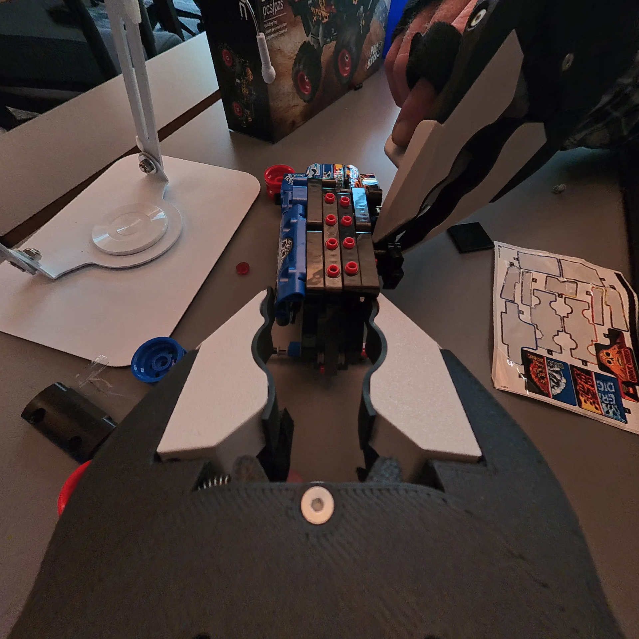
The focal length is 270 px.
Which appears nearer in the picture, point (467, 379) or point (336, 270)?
point (467, 379)

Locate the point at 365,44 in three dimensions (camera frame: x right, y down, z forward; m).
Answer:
(0.062, -0.371, 0.362)

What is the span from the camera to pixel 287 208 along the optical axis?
14.9cm

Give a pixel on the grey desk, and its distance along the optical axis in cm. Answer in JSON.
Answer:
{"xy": [436, 270], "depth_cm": 23.3}

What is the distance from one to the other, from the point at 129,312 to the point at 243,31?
10.63 inches

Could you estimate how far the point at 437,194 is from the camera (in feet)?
0.57

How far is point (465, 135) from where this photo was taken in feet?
0.44

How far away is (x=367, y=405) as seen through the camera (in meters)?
0.07

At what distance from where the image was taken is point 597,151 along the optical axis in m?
0.32

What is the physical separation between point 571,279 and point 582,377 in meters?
0.09

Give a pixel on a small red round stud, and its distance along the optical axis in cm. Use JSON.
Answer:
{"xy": [242, 268], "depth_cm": 22.8}

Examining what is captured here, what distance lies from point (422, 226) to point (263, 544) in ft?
0.56

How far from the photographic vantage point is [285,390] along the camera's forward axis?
0.594 feet

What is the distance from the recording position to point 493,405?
2.85 inches

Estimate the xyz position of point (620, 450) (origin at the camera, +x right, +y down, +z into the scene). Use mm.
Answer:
(187, 81, 166)

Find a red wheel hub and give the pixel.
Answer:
(276, 178)

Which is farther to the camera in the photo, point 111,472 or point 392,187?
point 392,187

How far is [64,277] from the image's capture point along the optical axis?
21.9cm

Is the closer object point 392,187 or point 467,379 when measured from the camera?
point 467,379

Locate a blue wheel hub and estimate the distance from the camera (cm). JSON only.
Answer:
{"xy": [155, 359], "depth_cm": 17.6}

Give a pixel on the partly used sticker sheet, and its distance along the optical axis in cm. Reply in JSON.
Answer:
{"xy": [567, 328], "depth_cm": 20.6}

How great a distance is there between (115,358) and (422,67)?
0.25 metres
